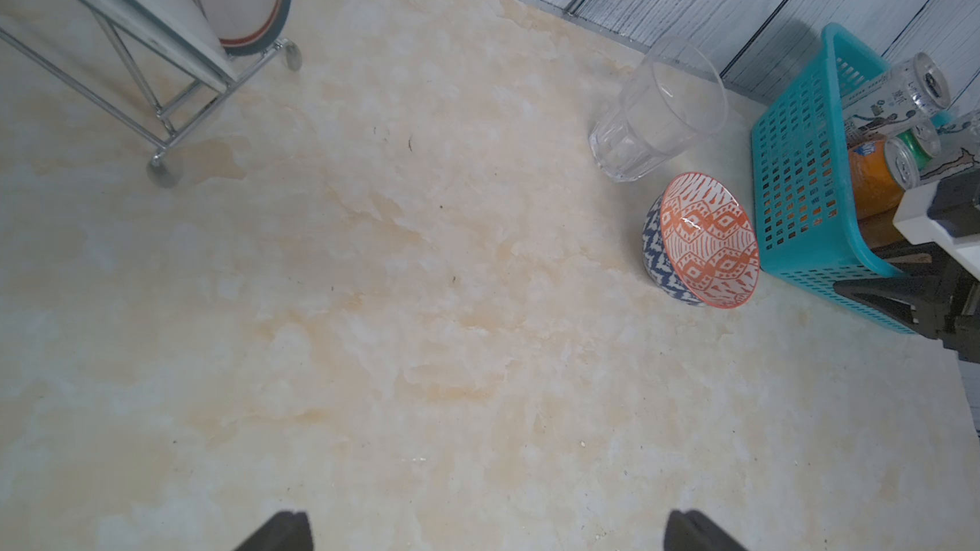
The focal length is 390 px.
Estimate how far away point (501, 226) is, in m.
0.32
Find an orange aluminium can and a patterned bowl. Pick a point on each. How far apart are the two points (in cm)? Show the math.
Orange aluminium can: pixel (883, 161), depth ≈ 36.3 cm
Patterned bowl: pixel (699, 233), depth ≈ 35.6 cm
Offset across the image ≈ 18.9 cm
Depth offset = 36.3 − 35.6 = 0.7 cm
Total distance = √(offset across the image² + depth offset²) = √(18.9² + 0.7²) = 18.9 cm
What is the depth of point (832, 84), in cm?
38.4
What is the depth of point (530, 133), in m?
0.35
